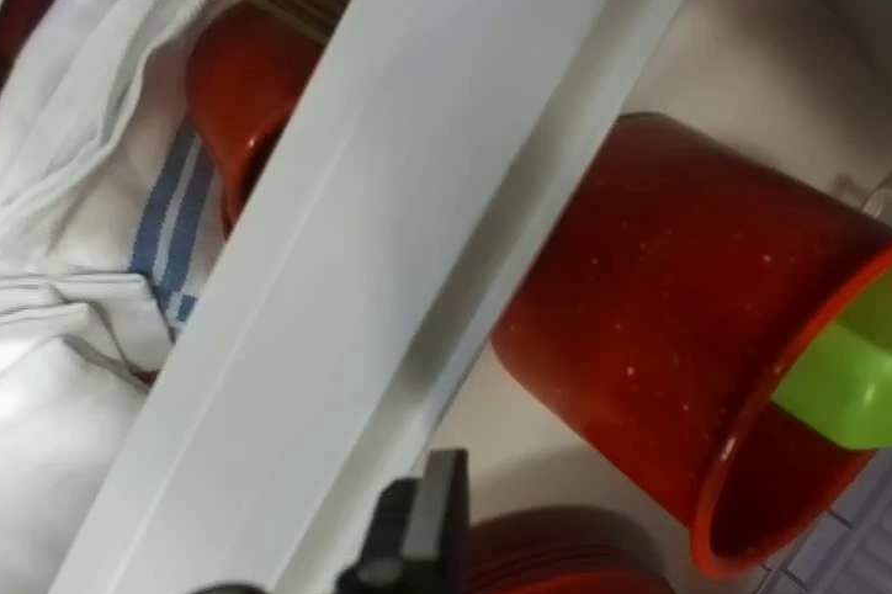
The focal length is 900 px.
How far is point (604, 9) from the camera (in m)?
0.155
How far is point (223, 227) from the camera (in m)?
0.425
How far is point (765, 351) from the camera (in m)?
0.177
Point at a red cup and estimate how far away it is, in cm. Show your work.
Pixel: (707, 260)
Endpoints: (632, 478), (804, 185)
Apparent size = sqrt((804 - 632)**2 + (478 - 185)**2) = 340 px
True size ~ 7.6 cm
Depth = focal length * true size / apparent size = 900 * 7.6 / 340 = 20.1 cm
